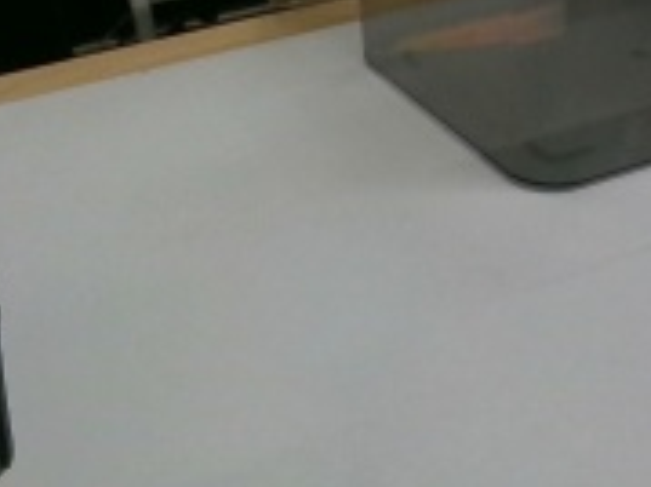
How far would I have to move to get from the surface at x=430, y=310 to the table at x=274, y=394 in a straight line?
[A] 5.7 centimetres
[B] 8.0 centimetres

A

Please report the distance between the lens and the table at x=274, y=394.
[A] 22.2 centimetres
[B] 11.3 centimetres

A

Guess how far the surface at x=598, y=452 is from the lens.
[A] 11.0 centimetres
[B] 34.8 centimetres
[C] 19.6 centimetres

C

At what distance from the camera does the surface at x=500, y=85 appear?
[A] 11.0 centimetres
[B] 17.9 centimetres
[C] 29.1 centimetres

C

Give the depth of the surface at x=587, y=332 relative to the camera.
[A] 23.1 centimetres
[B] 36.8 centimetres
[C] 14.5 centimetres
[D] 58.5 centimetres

A

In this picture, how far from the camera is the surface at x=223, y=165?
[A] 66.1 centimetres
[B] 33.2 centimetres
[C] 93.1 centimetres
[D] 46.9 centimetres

B

